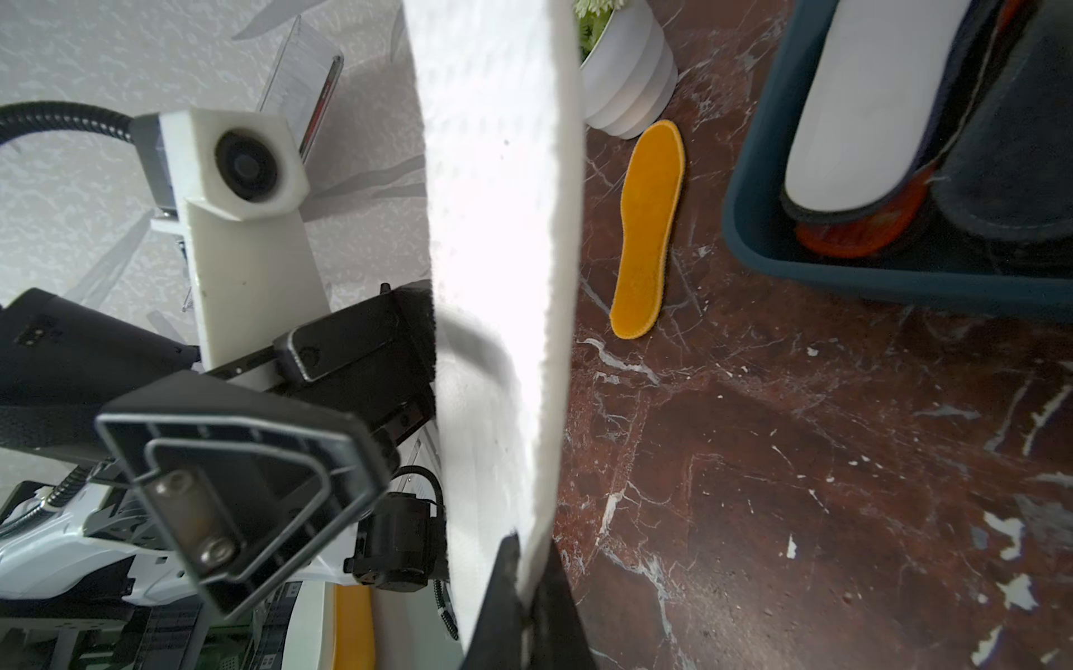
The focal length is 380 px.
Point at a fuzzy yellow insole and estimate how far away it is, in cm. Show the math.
Location: (657, 161)
Edge pixels: (626, 338), (663, 120)
Apparent span = sqrt((663 - 626)**2 + (338 - 120)**2) = 221 px
True span ~ 23.6 cm
Depth = focal length * true span / apparent span = 380 * 23.6 / 221 = 40.6 cm
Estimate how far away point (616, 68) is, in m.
0.379
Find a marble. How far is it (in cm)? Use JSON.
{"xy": [817, 480], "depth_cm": 22.2}
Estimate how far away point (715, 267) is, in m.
0.319
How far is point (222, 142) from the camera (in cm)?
12.2
